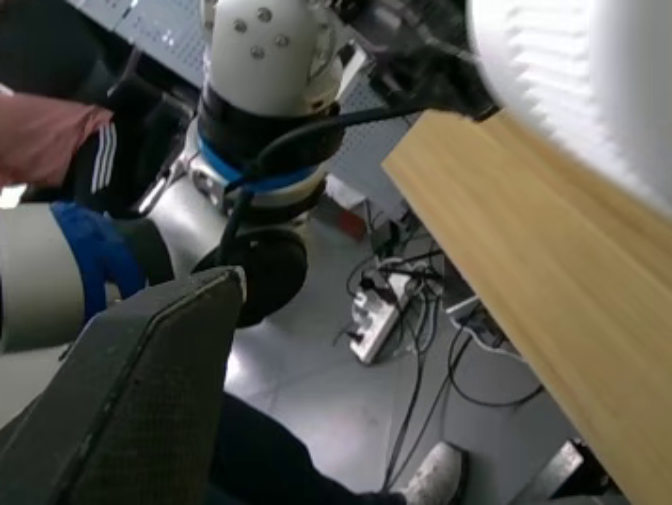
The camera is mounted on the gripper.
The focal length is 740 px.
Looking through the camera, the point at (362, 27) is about 17.3 centimeters away.
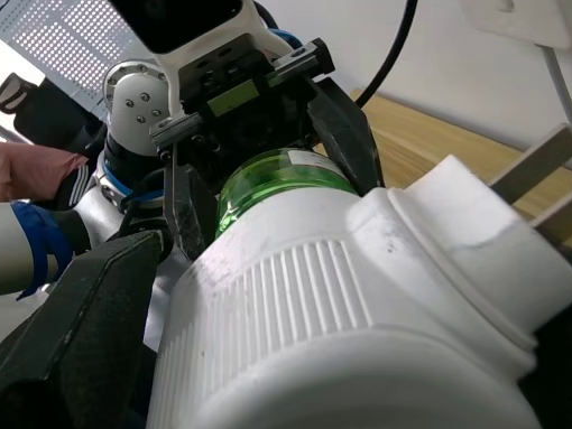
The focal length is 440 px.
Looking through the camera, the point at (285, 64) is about 16.6 centimeters away.
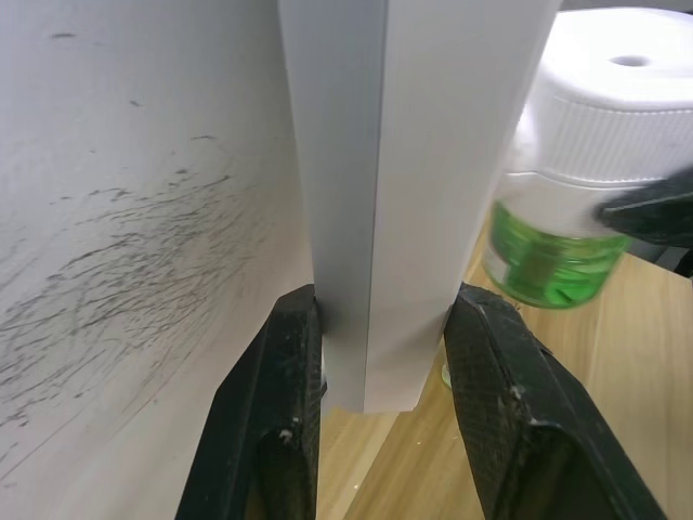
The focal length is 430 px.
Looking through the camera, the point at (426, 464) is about 32.6 centimeters away.
